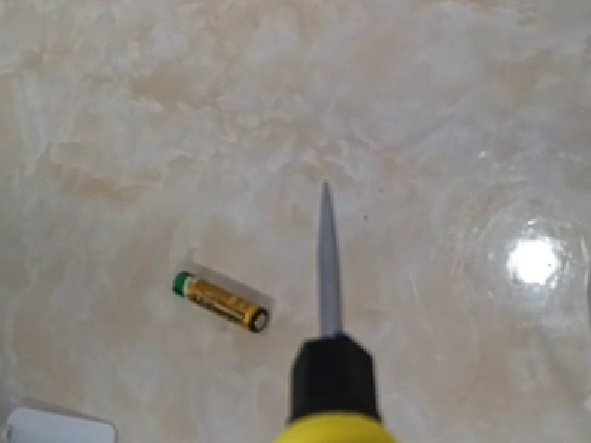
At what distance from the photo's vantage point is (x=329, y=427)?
0.104 meters

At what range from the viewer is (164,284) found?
1.059ft

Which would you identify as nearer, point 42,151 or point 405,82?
point 405,82

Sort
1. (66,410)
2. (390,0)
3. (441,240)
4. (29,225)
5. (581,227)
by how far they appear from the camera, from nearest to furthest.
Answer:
(581,227) → (441,240) → (390,0) → (66,410) → (29,225)

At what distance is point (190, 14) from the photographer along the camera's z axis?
1.142 ft

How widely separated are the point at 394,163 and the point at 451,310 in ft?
0.196

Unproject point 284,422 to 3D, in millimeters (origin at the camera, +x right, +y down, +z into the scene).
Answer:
(-4, 76, 283)

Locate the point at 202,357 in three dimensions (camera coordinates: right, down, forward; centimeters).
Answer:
(-3.8, 5.5, 30.6)

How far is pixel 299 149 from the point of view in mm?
304

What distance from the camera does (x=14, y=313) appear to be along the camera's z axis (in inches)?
14.31

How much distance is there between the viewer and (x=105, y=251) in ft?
1.124

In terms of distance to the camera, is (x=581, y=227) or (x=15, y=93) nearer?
(x=581, y=227)

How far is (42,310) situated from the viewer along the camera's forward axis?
1.162ft

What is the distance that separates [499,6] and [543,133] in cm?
5.4

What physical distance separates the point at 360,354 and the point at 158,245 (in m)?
0.220

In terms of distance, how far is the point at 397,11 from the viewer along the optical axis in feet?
0.971

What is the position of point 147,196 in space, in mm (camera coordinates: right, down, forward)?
(-66, -11, 337)

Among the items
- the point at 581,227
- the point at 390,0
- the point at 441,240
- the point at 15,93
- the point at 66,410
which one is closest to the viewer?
the point at 581,227

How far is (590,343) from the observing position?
23.7 centimetres

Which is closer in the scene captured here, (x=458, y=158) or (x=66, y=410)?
(x=458, y=158)

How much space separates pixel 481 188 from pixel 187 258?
12.7 cm

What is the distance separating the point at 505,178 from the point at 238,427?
13.8 centimetres

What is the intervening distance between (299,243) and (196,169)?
63 mm
